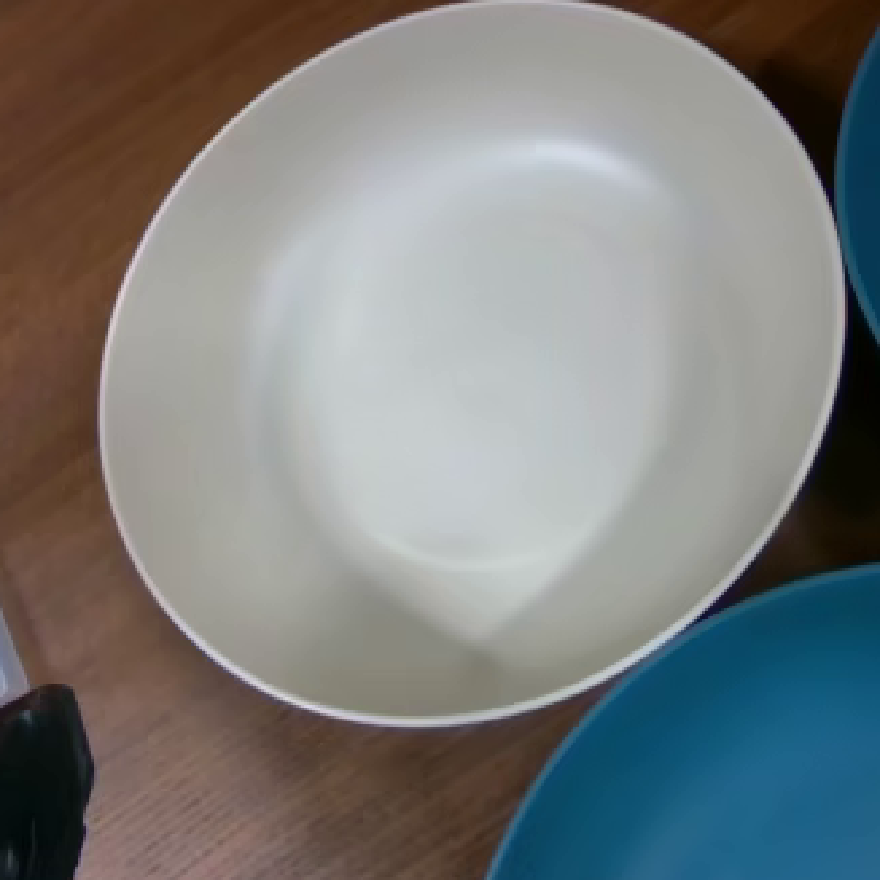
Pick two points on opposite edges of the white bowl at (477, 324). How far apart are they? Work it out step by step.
Real span ≈ 20.2 cm
Edge pixels: (193, 639), (748, 84)
Span in the image = sqrt((748 - 193)^2 + (639 - 84)^2) = 785 px
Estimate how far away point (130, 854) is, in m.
0.25
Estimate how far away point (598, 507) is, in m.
0.25
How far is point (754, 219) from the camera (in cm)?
23.6
